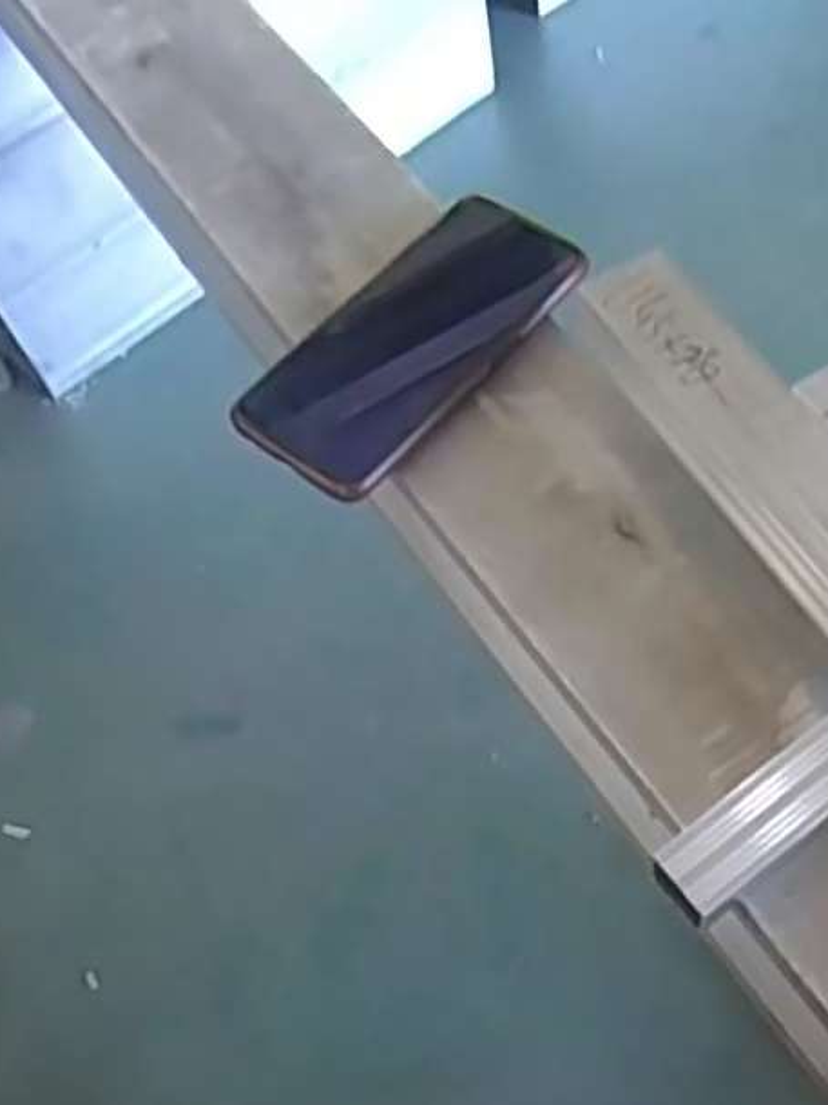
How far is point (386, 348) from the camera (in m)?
0.52
